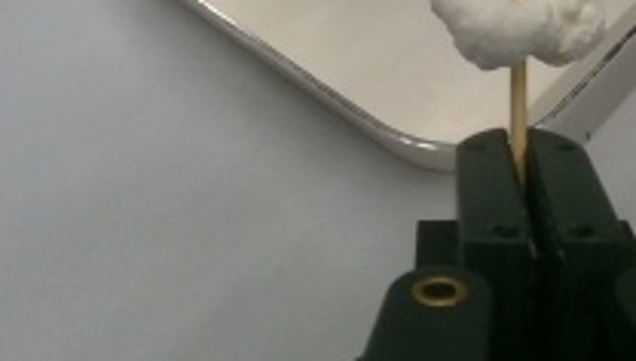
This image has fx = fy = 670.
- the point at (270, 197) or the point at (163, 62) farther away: point at (163, 62)
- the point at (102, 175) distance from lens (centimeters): 17
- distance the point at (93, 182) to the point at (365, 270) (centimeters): 7
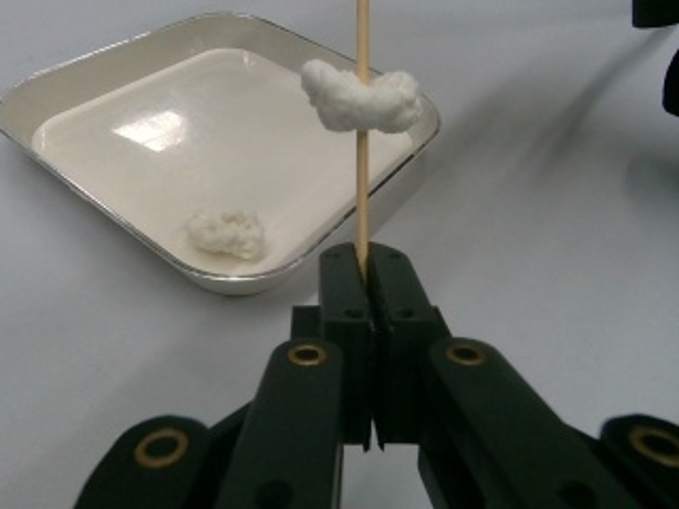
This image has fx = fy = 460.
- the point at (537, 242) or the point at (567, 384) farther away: point at (537, 242)
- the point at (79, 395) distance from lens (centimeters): 13
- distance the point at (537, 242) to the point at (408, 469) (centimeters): 11
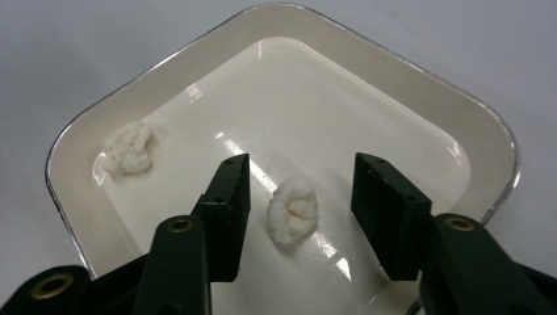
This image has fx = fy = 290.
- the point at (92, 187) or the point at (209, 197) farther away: point at (92, 187)
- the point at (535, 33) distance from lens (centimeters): 15
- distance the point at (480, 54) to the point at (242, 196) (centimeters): 15
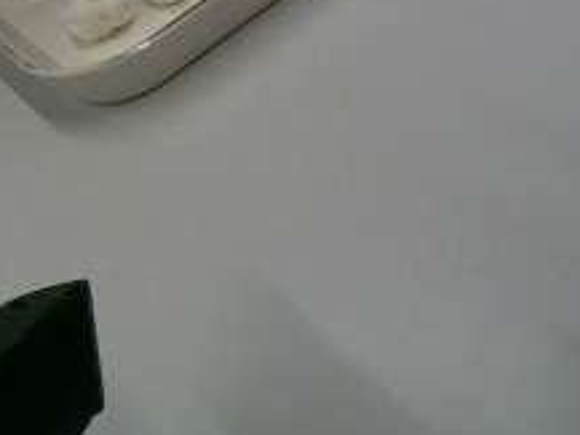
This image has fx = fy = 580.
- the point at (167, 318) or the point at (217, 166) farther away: point at (217, 166)
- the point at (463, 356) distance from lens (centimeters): 11
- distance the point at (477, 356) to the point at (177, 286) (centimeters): 7
